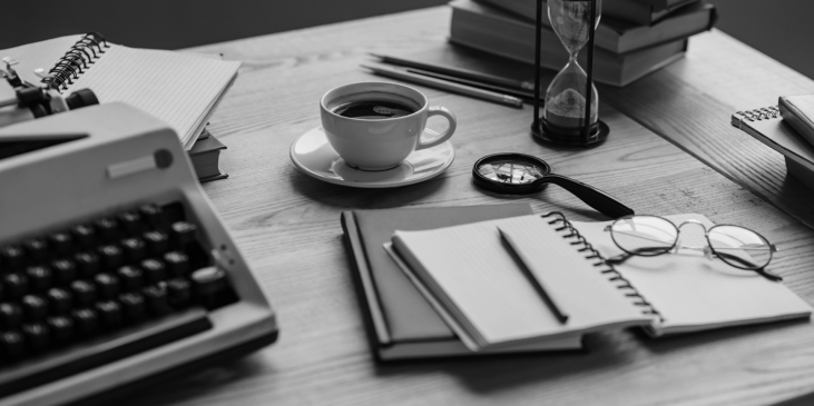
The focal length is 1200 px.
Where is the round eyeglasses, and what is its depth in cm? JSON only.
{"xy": [716, 238], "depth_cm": 90.6}
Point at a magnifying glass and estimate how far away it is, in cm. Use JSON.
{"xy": [537, 180], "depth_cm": 99.7}
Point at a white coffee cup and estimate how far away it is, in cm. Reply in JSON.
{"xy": [380, 130], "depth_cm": 97.7}
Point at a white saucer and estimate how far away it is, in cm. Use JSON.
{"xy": [344, 175], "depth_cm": 100.6}
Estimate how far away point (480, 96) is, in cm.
117.5
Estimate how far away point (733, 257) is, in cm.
89.4
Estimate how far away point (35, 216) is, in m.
0.805
